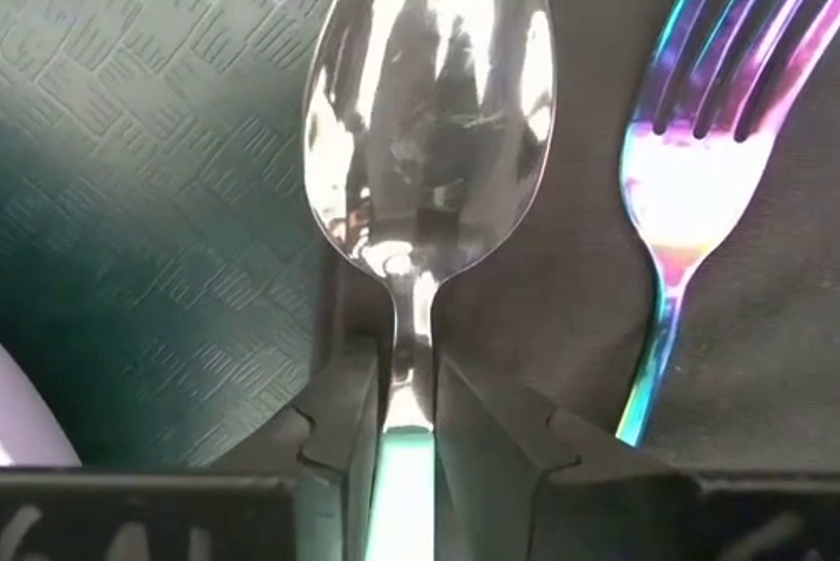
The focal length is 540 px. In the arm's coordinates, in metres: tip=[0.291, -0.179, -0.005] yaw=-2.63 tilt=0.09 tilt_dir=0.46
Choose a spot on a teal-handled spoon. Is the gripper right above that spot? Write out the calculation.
Teal-handled spoon: pixel (432, 118)
Spot straight below the gripper: (405, 354)
Offset right in the image ≈ 0.004 m
Offset up in the image ≈ 0.047 m
Image right, in the arm's axes = (cos(yaw), sin(yaw)) = (cos(-2.63), sin(-2.63)) = (-0.872, -0.490)
Image up, in the arm's axes = (-sin(yaw), cos(yaw)) = (0.490, -0.872)
Move = offset right × image right + offset up × image up = 0.004 × (-0.872, -0.490) + 0.047 × (0.490, -0.872) = (0.020, -0.043) m
Goal = tip + move = (0.291, -0.179) + (0.020, -0.043) = (0.311, -0.222) m
Length of the move = √(0.020² + (-0.043)²) = 0.047 m
Lined up (within 0.02 m)? 0.047 ≥ 0.02, so no
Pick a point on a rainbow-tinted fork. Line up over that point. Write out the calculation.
Rainbow-tinted fork: pixel (685, 178)
Spot straight below the gripper: (405, 354)
Offset right in the image ≈ 0.048 m
Offset up in the image ≈ 0.036 m
Image right, in the arm's axes = (cos(yaw), sin(yaw)) = (cos(-2.63), sin(-2.63)) = (-0.872, -0.490)
Image up, in the arm's axes = (-sin(yaw), cos(yaw)) = (0.490, -0.872)
Move = offset right × image right + offset up × image up = 0.048 × (-0.872, -0.490) + 0.036 × (0.490, -0.872) = (-0.024, -0.055) m
Goal = tip + move = (0.291, -0.179) + (-0.024, -0.055) = (0.267, -0.234) m
Length of the move = √((-0.024)² + (-0.055)²) = 0.060 m
Lined up to begin with (within 0.02 m)? 0.060 ≥ 0.02, so no
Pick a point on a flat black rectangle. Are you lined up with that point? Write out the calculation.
Flat black rectangle: pixel (793, 344)
Spot straight below the gripper: (405, 354)
Offset right in the image ≈ 0.075 m
Offset up in the image ≈ 0.005 m
Image right, in the arm's axes = (cos(yaw), sin(yaw)) = (cos(-2.63), sin(-2.63)) = (-0.872, -0.490)
Image up, in the arm's axes = (-sin(yaw), cos(yaw)) = (0.490, -0.872)
Move = offset right × image right + offset up × image up = 0.075 × (-0.872, -0.490) + 0.005 × (0.490, -0.872) = (-0.063, -0.041) m
Goal = tip + move = (0.291, -0.179) + (-0.063, -0.041) = (0.228, -0.220) m
Length of the move = √((-0.063)² + (-0.041)²) = 0.075 m
Lined up (within 0.02 m)? 0.075 ≥ 0.02, so no
